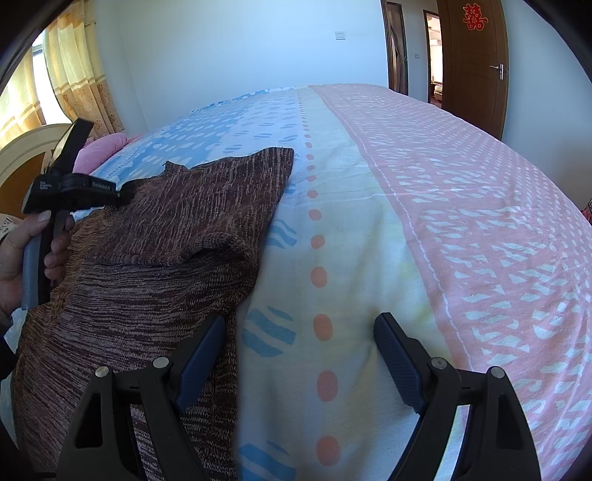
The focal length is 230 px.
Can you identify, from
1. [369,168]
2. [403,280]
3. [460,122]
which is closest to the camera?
[403,280]

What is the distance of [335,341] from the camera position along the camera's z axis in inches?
4.17

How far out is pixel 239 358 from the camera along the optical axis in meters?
0.103

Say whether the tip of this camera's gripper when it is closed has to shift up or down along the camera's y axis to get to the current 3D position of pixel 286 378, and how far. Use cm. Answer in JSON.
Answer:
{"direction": "down", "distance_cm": 2.1}

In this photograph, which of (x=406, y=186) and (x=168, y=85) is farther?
(x=168, y=85)

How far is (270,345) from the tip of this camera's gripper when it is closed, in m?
0.028

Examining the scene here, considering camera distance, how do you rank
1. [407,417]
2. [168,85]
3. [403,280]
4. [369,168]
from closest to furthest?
[407,417], [403,280], [369,168], [168,85]

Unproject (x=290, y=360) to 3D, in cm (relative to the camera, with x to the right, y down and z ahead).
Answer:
(-0.4, 5.1, 10.2)

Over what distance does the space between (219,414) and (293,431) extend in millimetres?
34

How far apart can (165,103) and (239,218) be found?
2.403m

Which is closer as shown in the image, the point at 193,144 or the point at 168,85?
the point at 193,144

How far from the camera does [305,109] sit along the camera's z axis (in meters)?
0.466

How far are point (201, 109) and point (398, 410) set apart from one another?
134.5cm

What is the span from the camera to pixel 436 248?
0.134 metres

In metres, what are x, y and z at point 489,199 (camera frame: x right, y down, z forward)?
(0.186, -0.053, 0.159)

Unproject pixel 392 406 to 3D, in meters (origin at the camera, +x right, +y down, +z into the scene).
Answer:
(0.041, 0.067, 0.078)

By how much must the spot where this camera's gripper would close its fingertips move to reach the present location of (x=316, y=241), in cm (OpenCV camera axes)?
(1.1, -4.5, 2.7)

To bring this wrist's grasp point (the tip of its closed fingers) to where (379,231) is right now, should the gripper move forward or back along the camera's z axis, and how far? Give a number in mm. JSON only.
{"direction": "forward", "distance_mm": 24}

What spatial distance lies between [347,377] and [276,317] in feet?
0.162

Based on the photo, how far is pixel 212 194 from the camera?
0.659 feet

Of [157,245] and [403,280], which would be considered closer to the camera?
[403,280]

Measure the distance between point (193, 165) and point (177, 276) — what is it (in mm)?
226

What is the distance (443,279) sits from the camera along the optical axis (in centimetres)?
11.7

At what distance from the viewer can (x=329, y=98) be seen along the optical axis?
21.82 inches

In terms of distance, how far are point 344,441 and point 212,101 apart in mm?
2349

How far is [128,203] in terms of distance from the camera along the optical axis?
254 millimetres

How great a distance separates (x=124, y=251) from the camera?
0.170 meters
